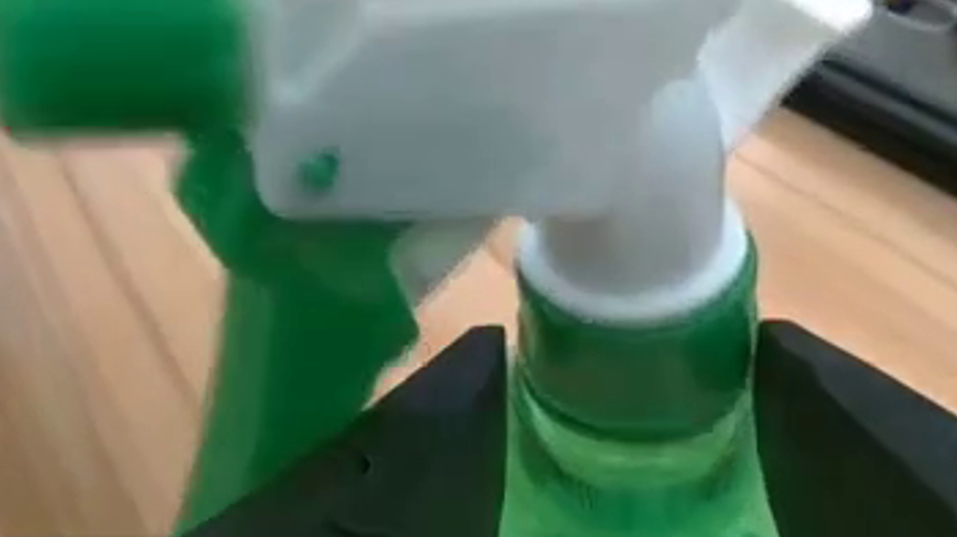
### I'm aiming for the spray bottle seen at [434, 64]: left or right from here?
Pretty sure it's left.

